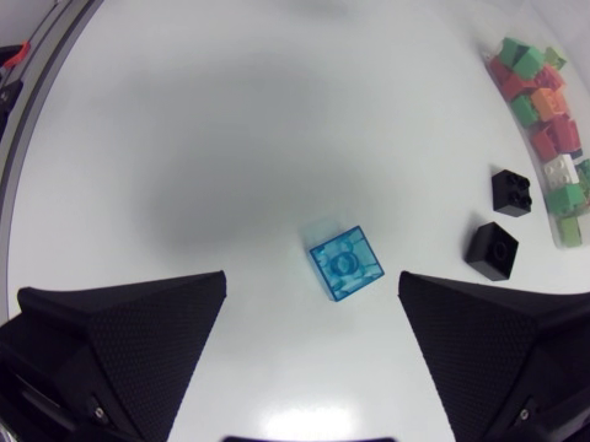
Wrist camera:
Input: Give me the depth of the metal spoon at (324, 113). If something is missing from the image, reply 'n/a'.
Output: n/a
